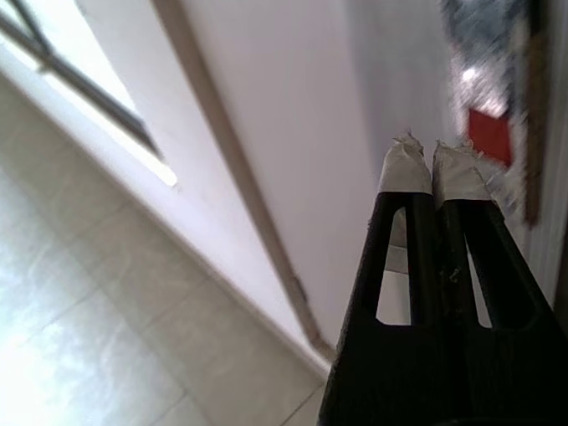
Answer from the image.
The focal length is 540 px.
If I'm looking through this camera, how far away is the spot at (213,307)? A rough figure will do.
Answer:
roughly 188 cm
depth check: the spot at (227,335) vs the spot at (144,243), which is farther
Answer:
the spot at (144,243)
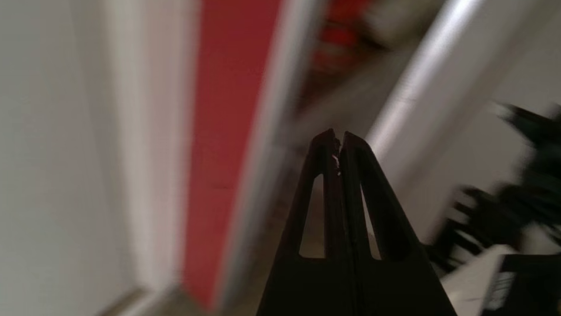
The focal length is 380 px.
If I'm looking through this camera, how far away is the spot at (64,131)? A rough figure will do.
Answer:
roughly 55 cm
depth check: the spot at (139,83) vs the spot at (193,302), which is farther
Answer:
the spot at (193,302)
